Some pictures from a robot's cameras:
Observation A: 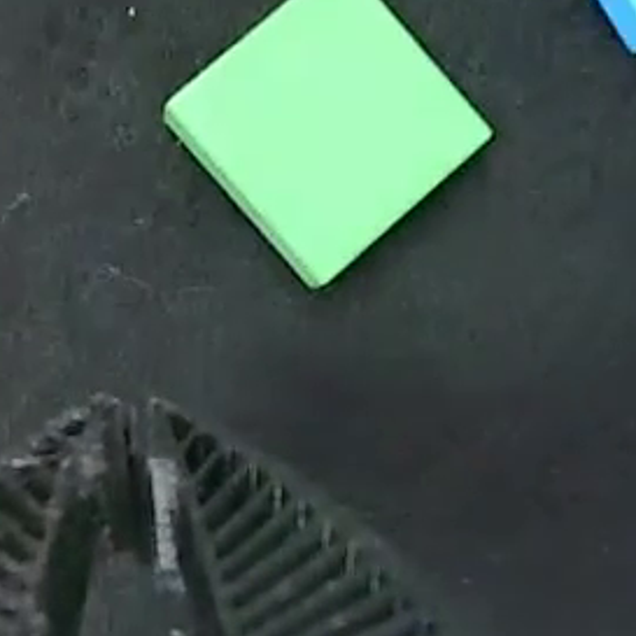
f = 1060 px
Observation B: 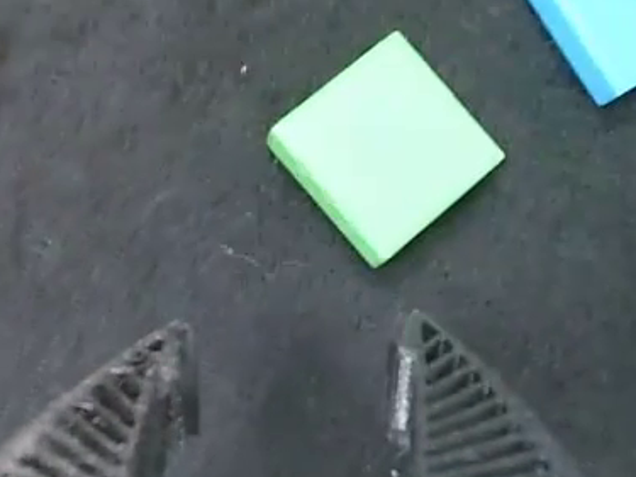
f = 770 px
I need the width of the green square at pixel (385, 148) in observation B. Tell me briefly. About 1.4 inches across.
